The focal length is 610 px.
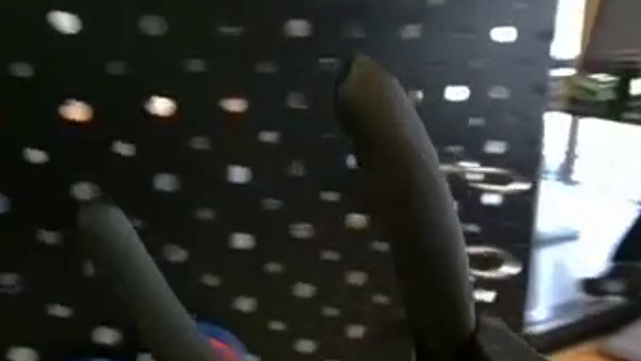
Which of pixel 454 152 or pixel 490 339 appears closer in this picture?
pixel 490 339

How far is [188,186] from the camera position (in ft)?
0.717

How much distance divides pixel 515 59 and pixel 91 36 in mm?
176

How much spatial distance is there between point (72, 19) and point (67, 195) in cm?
5.3

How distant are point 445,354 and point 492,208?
0.214 m

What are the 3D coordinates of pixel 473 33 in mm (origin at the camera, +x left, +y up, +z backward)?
(-67, 63, -265)

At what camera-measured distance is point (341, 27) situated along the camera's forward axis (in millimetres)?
238

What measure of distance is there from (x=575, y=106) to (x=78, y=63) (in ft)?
8.543

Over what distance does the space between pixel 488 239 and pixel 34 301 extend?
195 mm

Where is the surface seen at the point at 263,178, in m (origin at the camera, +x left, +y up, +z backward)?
(0.020, 0.000, -0.231)

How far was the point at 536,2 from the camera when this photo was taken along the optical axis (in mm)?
275

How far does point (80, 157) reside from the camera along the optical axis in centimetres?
20.2

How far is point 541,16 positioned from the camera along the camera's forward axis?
27.7 centimetres

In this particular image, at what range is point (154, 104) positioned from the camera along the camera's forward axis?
0.210m

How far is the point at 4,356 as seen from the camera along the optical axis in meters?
0.200

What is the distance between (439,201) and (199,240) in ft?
0.474

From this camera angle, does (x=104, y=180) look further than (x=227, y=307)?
No

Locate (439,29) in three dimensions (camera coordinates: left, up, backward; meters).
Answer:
(-0.050, 0.063, -0.258)

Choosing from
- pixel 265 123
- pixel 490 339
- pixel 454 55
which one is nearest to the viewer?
pixel 490 339

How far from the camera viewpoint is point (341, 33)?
23.9 cm

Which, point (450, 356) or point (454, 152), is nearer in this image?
point (450, 356)

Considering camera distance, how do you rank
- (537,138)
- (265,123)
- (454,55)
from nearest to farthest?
(265,123) → (454,55) → (537,138)

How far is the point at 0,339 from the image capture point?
0.652ft
